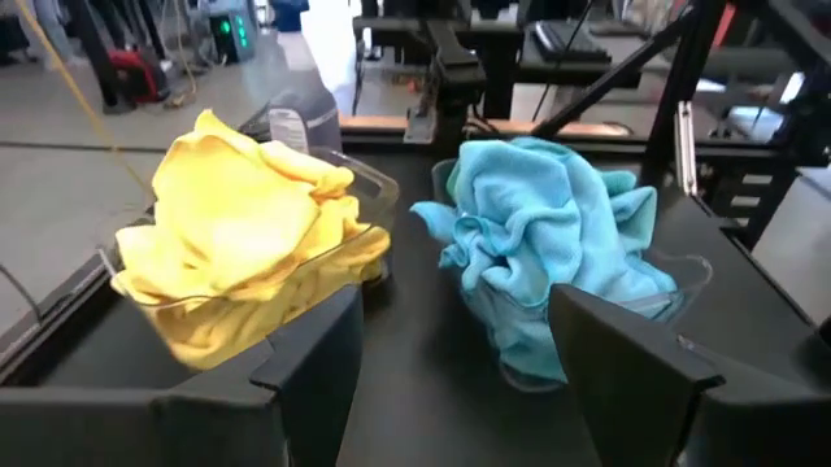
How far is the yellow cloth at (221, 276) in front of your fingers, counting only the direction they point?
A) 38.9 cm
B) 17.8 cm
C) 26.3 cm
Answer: B)
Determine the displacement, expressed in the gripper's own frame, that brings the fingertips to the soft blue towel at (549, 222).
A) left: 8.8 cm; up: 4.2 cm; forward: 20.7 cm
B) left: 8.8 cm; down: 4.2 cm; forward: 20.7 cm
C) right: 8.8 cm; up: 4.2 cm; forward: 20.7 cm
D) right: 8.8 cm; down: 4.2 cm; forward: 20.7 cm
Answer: D)
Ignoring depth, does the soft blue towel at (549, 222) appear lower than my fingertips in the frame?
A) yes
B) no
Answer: B)
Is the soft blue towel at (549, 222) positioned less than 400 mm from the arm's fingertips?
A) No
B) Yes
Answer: B)
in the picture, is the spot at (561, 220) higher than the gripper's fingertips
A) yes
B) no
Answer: A)
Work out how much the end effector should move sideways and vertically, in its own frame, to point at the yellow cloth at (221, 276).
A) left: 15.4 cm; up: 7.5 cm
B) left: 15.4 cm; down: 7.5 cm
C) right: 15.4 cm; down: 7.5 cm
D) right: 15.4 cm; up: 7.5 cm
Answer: B)
